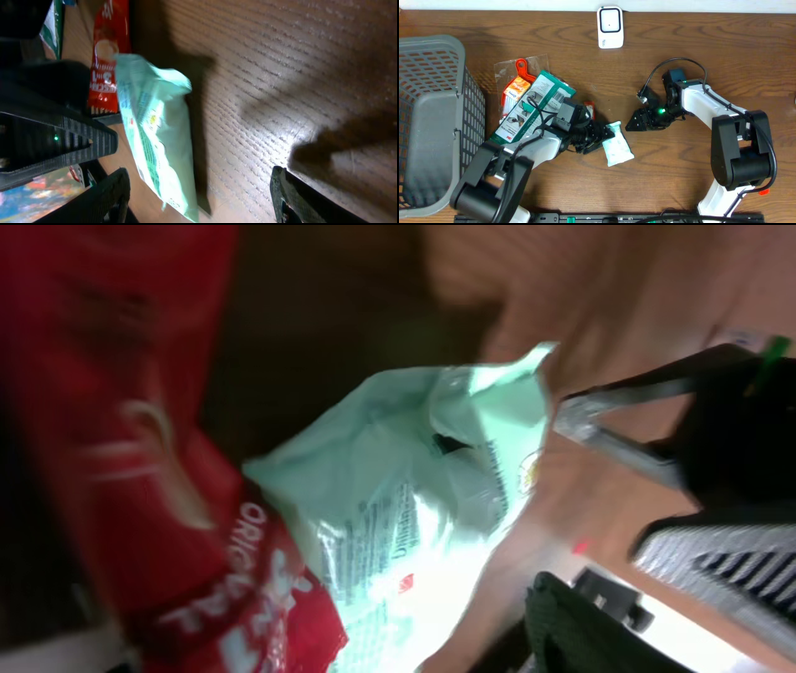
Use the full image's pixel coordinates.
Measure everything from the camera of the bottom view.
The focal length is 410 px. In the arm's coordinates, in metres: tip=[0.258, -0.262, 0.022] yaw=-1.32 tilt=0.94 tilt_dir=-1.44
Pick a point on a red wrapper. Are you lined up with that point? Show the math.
Red wrapper: pixel (137, 449)
Spot straight below the gripper: (359, 568)
Offset right in the picture ≈ -0.033 m
Offset up in the picture ≈ 0.047 m
Picture right, in the arm's axes = (cos(yaw), sin(yaw)) = (cos(-1.32), sin(-1.32)) = (0.248, -0.969)
Picture up, in the arm's axes = (-sin(yaw), cos(yaw)) = (0.969, 0.248)
Move = offset right * picture right + offset up * picture up = -0.033 * (0.248, -0.969) + 0.047 * (0.969, 0.248) = (0.037, 0.044) m
Target = tip + move = (0.258, -0.262) + (0.037, 0.044) = (0.295, -0.218) m
Distance to move = sqrt(0.037^2 + 0.044^2) = 0.057 m
Lined up (within 0.02 m)? 0.057 >= 0.02, so no
